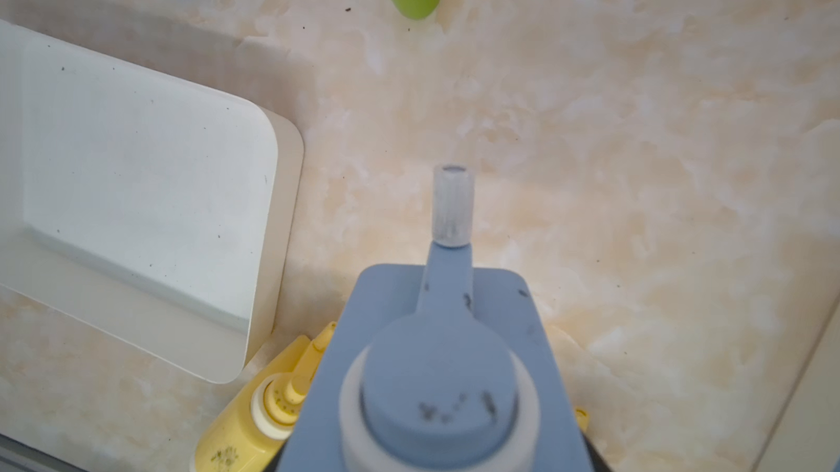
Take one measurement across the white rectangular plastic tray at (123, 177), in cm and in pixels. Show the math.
Physical span: about 18.5 cm
Edges: (61, 310), (141, 67)
Apparent span = sqrt((141 - 61)^2 + (310 - 67)^2) = 256 px
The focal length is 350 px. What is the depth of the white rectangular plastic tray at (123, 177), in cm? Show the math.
Distance from the camera = focal length * physical span / apparent span = 350 * 18.5 / 256 = 25.3 cm
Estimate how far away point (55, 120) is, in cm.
28.2
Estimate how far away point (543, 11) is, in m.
0.203
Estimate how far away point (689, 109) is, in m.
0.197
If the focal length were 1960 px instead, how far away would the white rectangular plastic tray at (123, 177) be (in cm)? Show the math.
Distance from the camera = focal length * physical span / apparent span = 1960 * 18.5 / 256 = 141.6 cm
